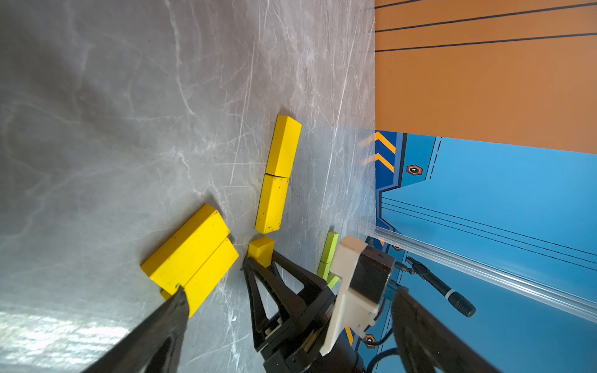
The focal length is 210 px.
**Question:** Could you tell me the width of the yellow block located at <287, 132>?
**Answer:** 2.9 centimetres

**Question:** What is the Euclidean distance between the yellow block located at <287, 132> and the small block located at <260, 246>?
[A] 11.9 centimetres
[B] 53.4 centimetres
[C] 113.0 centimetres
[D] 25.3 centimetres
**Answer:** [A]

